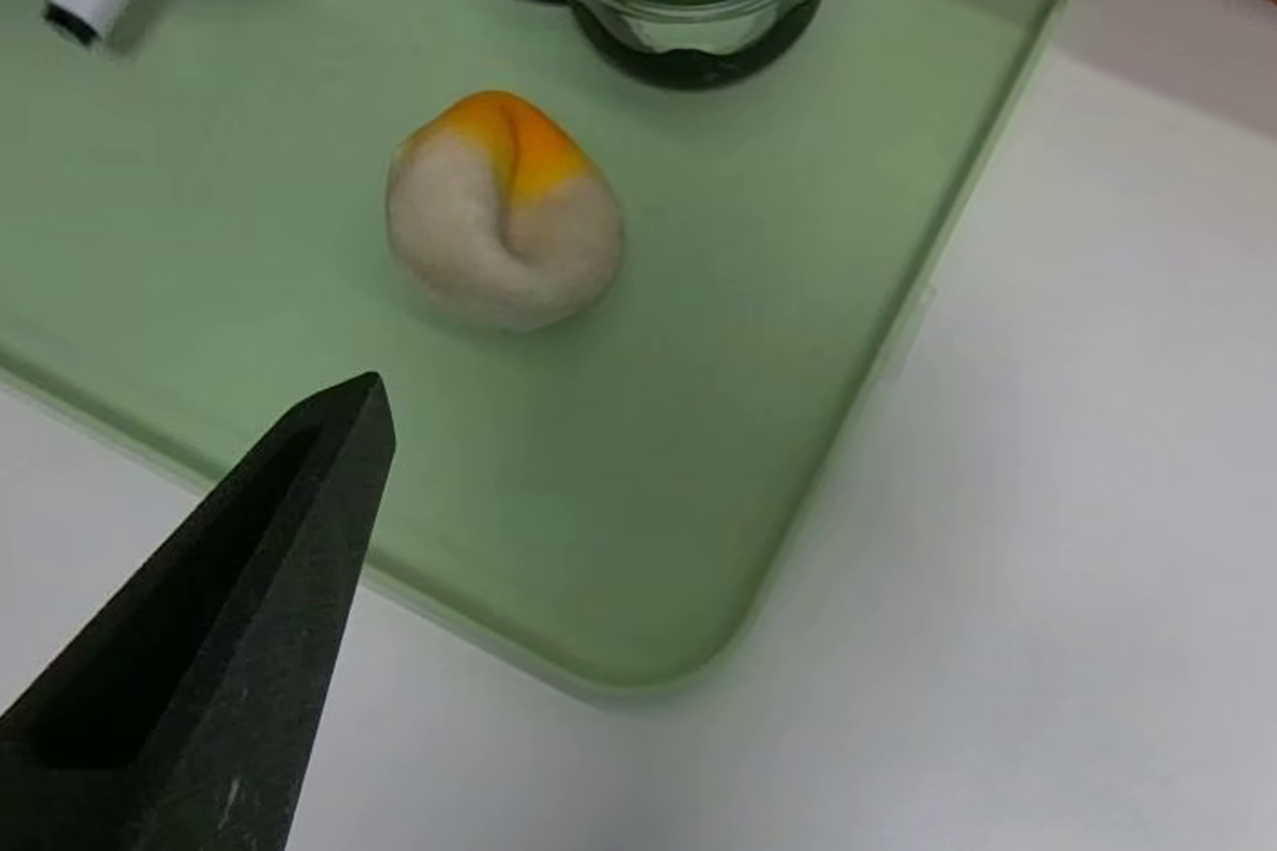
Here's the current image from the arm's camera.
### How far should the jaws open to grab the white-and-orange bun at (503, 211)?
58 mm

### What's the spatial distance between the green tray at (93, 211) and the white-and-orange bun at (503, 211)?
136 mm

